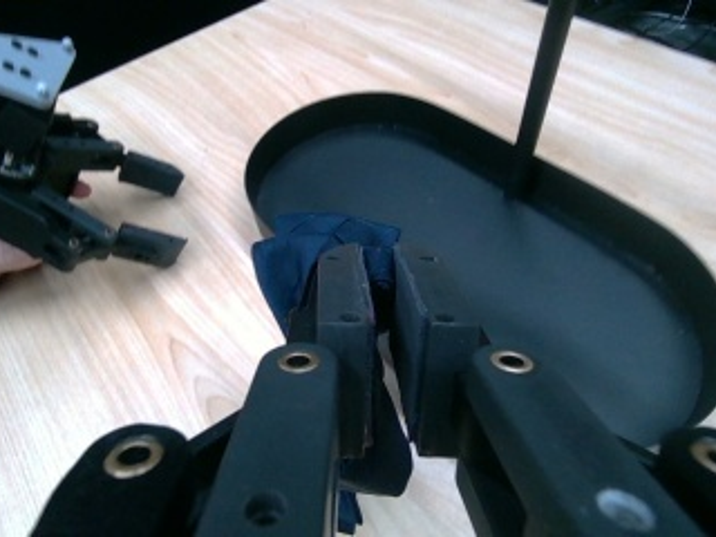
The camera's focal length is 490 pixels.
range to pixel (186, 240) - 30 centimeters
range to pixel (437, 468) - 22 centimeters
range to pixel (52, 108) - 24 centimeters
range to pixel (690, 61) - 41 centimeters
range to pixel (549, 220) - 31 centimeters
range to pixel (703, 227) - 30 centimeters
